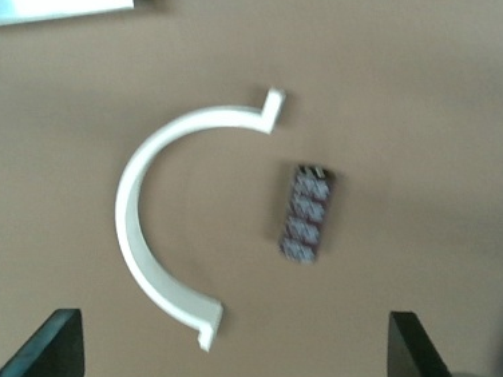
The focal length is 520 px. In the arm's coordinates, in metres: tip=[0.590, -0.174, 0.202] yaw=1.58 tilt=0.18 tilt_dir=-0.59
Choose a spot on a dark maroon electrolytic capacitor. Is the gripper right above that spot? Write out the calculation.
Dark maroon electrolytic capacitor: at (312, 187)
Going straight down, the gripper lands at: (283, 162)
Gap right in the picture ≈ 0.021 m
Gap up in the picture ≈ -0.009 m
Picture right, in the arm's axes = (cos(yaw), sin(yaw)) = (cos(1.58), sin(1.58)) = (-0.009, 1.000)
Picture up, in the arm's axes = (-sin(yaw), cos(yaw)) = (-1.000, -0.009)
Move = gap right × picture right + gap up × picture up = 0.021 × (-0.009, 1.000) + (-0.009) × (-1.000, -0.009) = (0.009, 0.021) m
Goal = tip + move = (0.590, -0.174) + (0.009, 0.021) = (0.599, -0.153) m
Distance to move = √(0.009² + 0.021²) = 0.023 m
Lined up (within 0.02 m)? 0.023 ≥ 0.02, so no
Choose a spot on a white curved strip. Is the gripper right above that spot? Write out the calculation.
White curved strip: at (197, 310)
Going straight down, the gripper lands at: (283, 162)
Gap right in the picture ≈ -0.064 m
Gap up in the picture ≈ -0.110 m
Picture right, in the arm's axes = (cos(yaw), sin(yaw)) = (cos(1.58), sin(1.58)) = (-0.009, 1.000)
Picture up, in the arm's axes = (-sin(yaw), cos(yaw)) = (-1.000, -0.009)
Move = gap right × picture right + gap up × picture up = -0.064 × (-0.009, 1.000) + (-0.110) × (-1.000, -0.009) = (0.111, -0.063) m
Goal = tip + move = (0.590, -0.174) + (0.111, -0.063) = (0.701, -0.237) m
Distance to move = √(0.111² + (-0.063)²) = 0.128 m
Lined up (within 0.02 m)? 0.128 ≥ 0.02, so no
